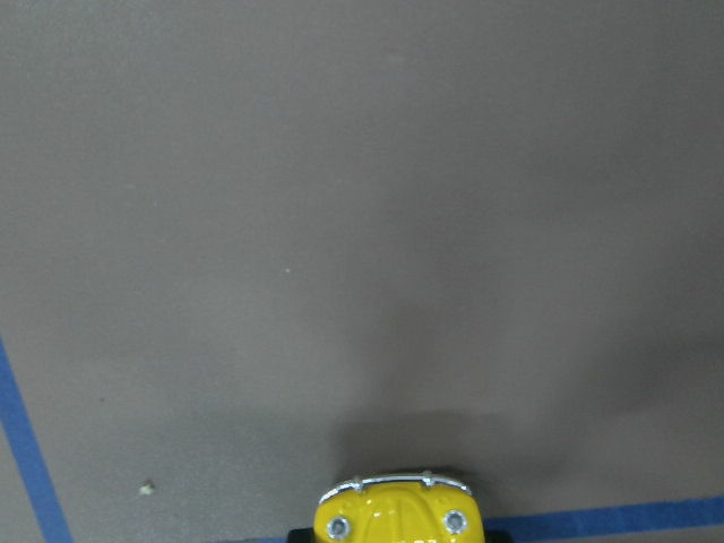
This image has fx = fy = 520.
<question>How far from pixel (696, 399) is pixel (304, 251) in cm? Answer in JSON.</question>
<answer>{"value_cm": 11.9}</answer>
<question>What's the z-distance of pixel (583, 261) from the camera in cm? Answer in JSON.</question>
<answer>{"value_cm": 14.3}</answer>
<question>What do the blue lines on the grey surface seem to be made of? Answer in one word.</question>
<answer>Tape</answer>
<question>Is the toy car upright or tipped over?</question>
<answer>Upright</answer>
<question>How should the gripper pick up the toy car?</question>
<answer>Grip it gently by both sides of the body, avoiding the thin bumper.</answer>
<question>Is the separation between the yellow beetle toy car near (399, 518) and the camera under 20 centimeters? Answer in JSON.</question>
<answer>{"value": true}</answer>
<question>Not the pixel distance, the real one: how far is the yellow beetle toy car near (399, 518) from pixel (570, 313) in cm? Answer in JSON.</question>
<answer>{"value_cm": 7.2}</answer>
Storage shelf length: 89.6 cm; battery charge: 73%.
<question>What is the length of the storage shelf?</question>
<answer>The storage shelf is 89.6 cm long.</answer>
